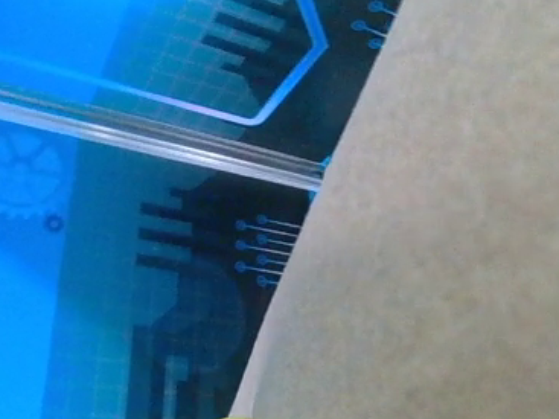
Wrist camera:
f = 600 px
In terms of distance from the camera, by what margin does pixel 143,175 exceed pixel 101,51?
Taking pixel 101,51 as the reference, pixel 143,175 is farther away by 5.4 inches.
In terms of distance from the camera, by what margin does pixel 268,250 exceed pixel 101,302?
Taking pixel 101,302 as the reference, pixel 268,250 is farther away by 6.6 inches.
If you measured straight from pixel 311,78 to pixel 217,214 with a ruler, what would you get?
As the crow flies, pixel 311,78 to pixel 217,214 is 10.7 inches.
